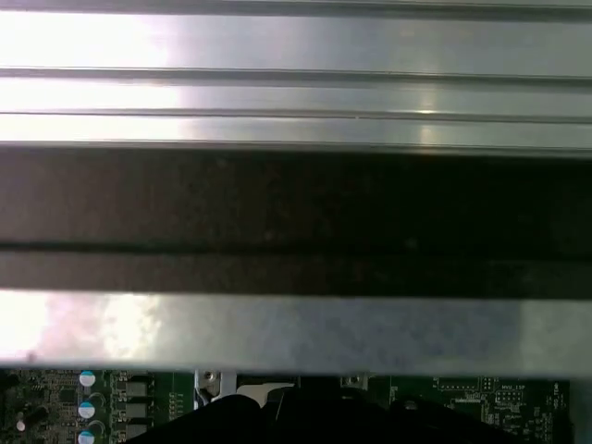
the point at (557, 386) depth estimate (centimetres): 17.8
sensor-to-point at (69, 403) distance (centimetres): 17.9
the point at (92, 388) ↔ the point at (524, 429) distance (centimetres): 21.4
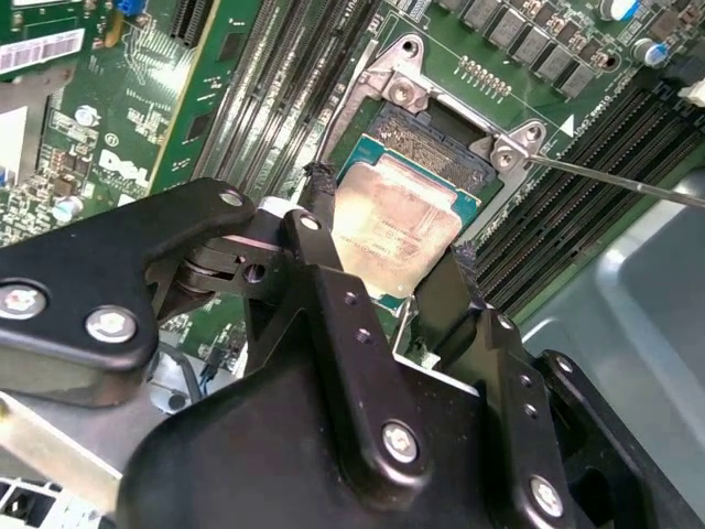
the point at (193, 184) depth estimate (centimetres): 10.1
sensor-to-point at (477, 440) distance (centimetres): 8.0
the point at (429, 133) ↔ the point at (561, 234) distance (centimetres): 7.2
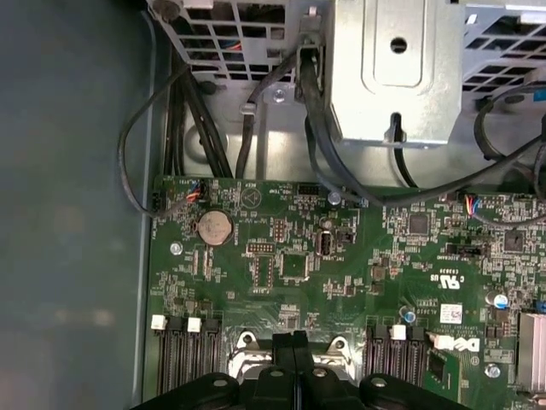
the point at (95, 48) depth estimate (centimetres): 14.0
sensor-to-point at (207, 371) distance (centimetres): 20.2
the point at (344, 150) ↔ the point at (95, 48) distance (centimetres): 14.7
